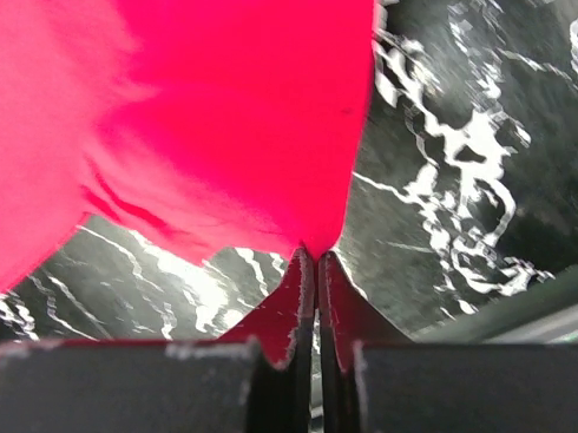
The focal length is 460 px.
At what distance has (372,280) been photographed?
27.2cm

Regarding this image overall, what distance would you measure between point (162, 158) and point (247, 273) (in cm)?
9.1

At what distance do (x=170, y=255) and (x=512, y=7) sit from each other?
8.99 inches

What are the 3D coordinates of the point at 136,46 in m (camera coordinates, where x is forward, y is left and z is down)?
(0.230, 0.075, -0.084)

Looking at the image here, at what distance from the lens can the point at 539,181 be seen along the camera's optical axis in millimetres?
228

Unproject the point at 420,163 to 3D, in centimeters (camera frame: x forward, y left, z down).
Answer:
(23.5, -6.8, -2.8)

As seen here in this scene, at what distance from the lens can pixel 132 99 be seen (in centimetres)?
23.7

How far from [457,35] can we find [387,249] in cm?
11.8

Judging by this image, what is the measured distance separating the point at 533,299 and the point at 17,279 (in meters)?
0.326

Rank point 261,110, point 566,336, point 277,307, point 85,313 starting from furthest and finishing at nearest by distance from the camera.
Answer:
1. point 85,313
2. point 566,336
3. point 261,110
4. point 277,307

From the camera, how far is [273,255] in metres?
0.278

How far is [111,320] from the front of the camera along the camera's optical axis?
0.323 metres

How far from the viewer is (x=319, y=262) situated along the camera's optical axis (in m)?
0.137

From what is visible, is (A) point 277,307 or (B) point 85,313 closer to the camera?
(A) point 277,307

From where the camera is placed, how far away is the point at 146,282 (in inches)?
11.91

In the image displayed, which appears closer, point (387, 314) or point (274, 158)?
point (274, 158)

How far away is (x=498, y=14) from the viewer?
19.8 centimetres

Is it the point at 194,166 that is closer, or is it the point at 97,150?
the point at 194,166

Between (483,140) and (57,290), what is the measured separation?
282 millimetres

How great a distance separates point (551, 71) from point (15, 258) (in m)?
0.328

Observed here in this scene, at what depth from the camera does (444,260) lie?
25.8 cm

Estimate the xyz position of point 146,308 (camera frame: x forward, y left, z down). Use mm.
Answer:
(312, 93, 60)

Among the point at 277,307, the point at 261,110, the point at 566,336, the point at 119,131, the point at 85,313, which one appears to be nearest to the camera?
the point at 277,307
